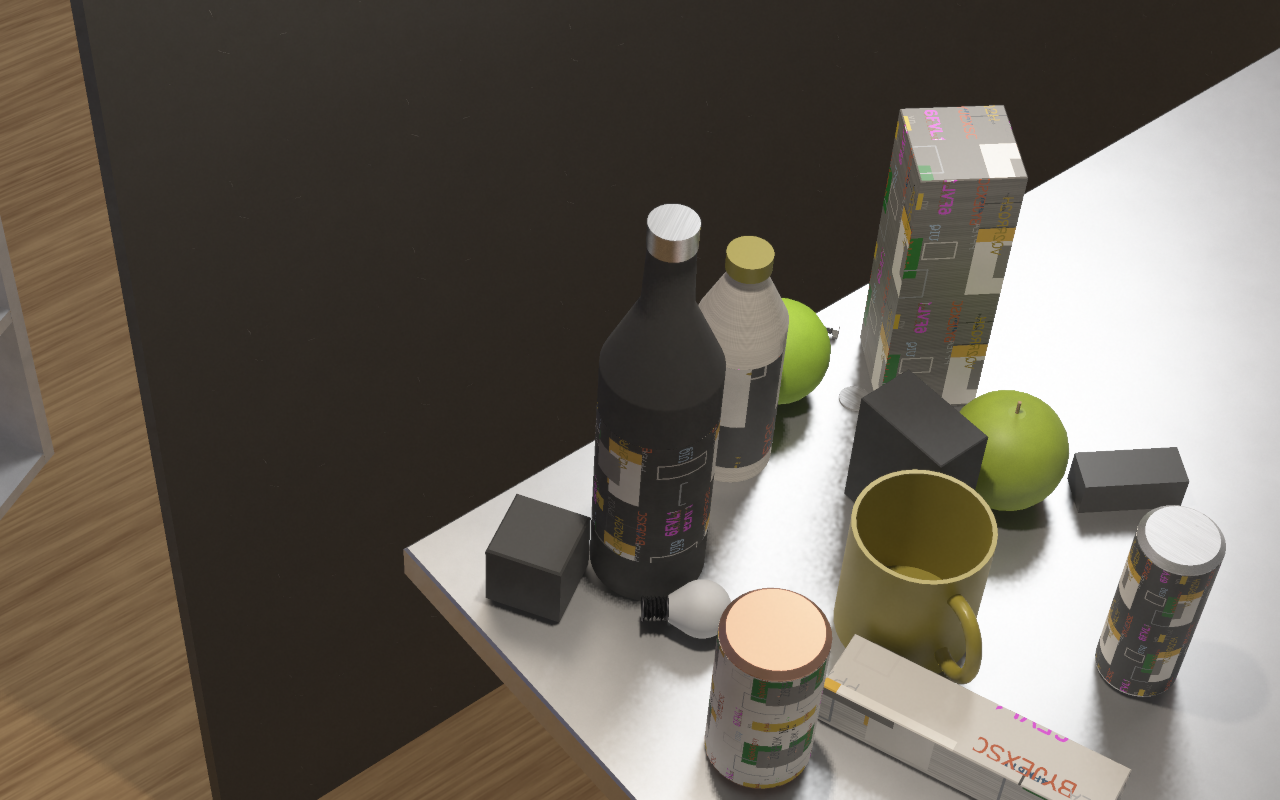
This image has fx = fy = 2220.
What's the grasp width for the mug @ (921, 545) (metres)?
0.09
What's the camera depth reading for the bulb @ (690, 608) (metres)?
1.39
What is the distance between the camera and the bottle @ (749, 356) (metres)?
1.41
